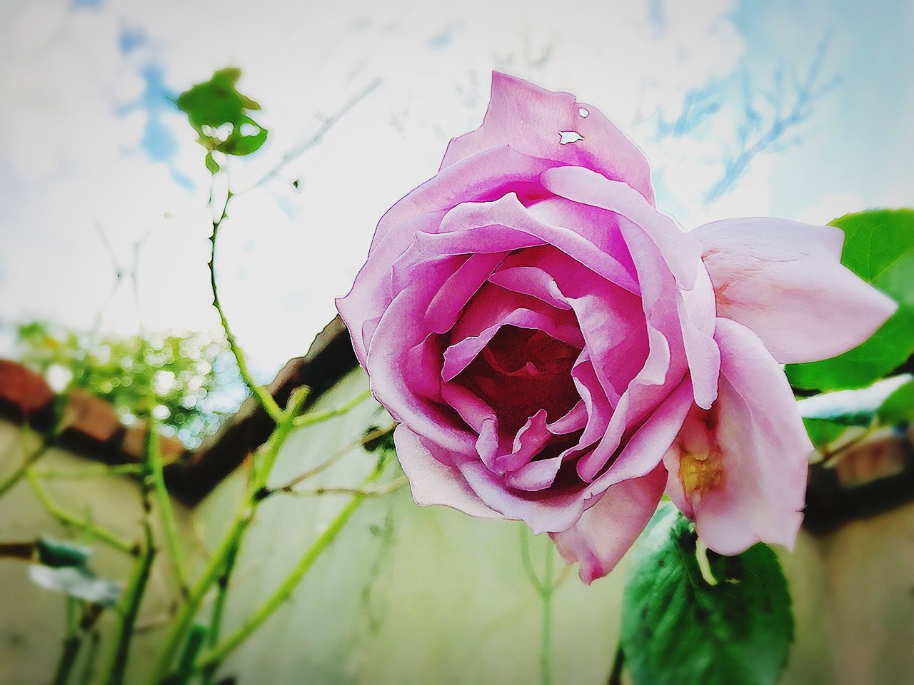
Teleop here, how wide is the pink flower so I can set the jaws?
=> My estimate is 9.4 centimetres.
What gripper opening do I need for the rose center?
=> I'd put it at 2.5 centimetres.
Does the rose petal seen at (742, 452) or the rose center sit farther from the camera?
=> the rose center
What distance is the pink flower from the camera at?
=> Its depth is about 12.7 centimetres.
